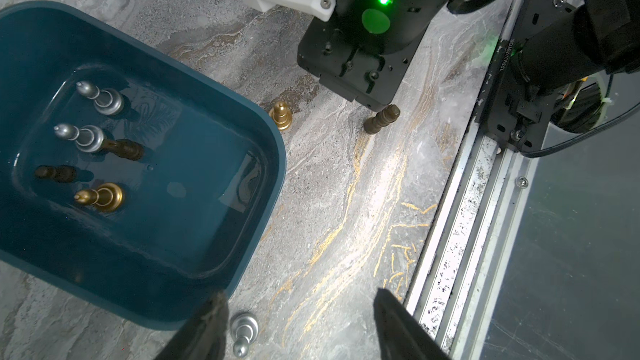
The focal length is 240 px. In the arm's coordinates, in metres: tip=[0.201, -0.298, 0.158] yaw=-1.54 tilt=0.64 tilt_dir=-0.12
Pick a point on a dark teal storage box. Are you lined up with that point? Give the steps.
Dark teal storage box: at (143, 260)
Where the gripper would land if it went straight down: (287, 246)
Gap right in the picture ≈ -0.129 m
Gap up in the picture ≈ -0.009 m
Picture right, in the arm's axes = (cos(yaw), sin(yaw)) = (cos(-1.54), sin(-1.54)) = (0.031, -1.000)
Picture up, in the arm's axes = (-sin(yaw), cos(yaw)) = (1.000, 0.031)
Move = gap right * picture right + gap up * picture up = -0.129 * (0.031, -1.000) + (-0.009) * (1.000, 0.031) = (-0.013, 0.129) m
Goal = tip + move = (0.201, -0.298) + (-0.013, 0.129) = (0.188, -0.169) m
Distance to move = sqrt((-0.013)^2 + 0.129^2) = 0.130 m
Lined up (within 0.02 m)? 0.130 >= 0.02, so no
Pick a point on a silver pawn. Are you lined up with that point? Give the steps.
Silver pawn: at (107, 100)
Where the gripper would land if it went straight down: (287, 246)
Gap right in the picture ≈ -0.167 m
Gap up in the picture ≈ 0.126 m
Picture right, in the arm's axes = (cos(yaw), sin(yaw)) = (cos(-1.54), sin(-1.54)) = (0.031, -1.000)
Picture up, in the arm's axes = (-sin(yaw), cos(yaw)) = (1.000, 0.031)
Move = gap right * picture right + gap up * picture up = -0.167 * (0.031, -1.000) + 0.126 * (1.000, 0.031) = (0.121, 0.171) m
Goal = tip + move = (0.201, -0.298) + (0.121, 0.171) = (0.322, -0.127) m
Distance to move = sqrt(0.121^2 + 0.171^2) = 0.209 m
Lined up (within 0.02 m)? 0.209 >= 0.02, so no
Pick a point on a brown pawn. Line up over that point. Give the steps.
Brown pawn: at (62, 173)
Where the gripper would land if it went straight down: (287, 246)
Gap right in the picture ≈ -0.198 m
Gap up in the picture ≈ 0.063 m
Picture right, in the arm's axes = (cos(yaw), sin(yaw)) = (cos(-1.54), sin(-1.54)) = (0.031, -1.000)
Picture up, in the arm's axes = (-sin(yaw), cos(yaw)) = (1.000, 0.031)
Move = gap right * picture right + gap up * picture up = -0.198 * (0.031, -1.000) + 0.063 * (1.000, 0.031) = (0.057, 0.200) m
Goal = tip + move = (0.201, -0.298) + (0.057, 0.200) = (0.258, -0.098) m
Distance to move = sqrt(0.057^2 + 0.200^2) = 0.208 m
Lined up before the move (within 0.02 m)? 0.208 >= 0.02, so no
